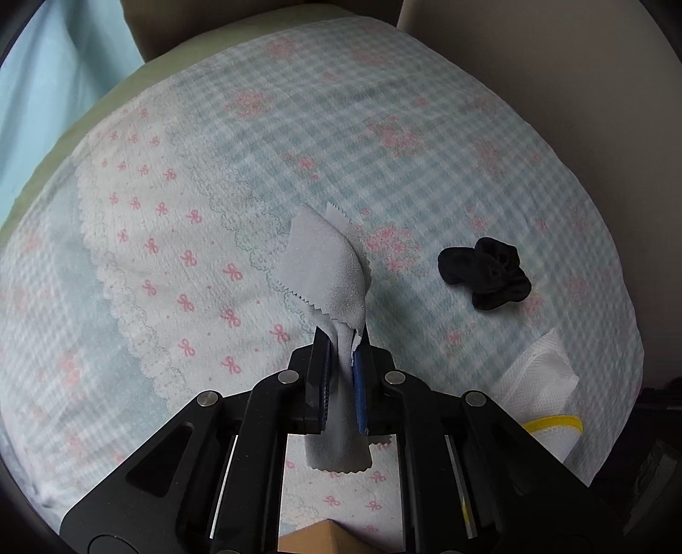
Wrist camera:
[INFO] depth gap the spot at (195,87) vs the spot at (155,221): 0.06m
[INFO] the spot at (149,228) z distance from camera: 0.23m
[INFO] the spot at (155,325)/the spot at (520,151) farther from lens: The spot at (520,151)
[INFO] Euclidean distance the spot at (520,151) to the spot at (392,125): 0.19m
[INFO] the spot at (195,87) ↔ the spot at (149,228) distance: 0.23m
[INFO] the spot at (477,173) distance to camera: 0.27m
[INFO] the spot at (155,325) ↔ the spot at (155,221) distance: 0.11m
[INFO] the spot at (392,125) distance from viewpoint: 0.28m
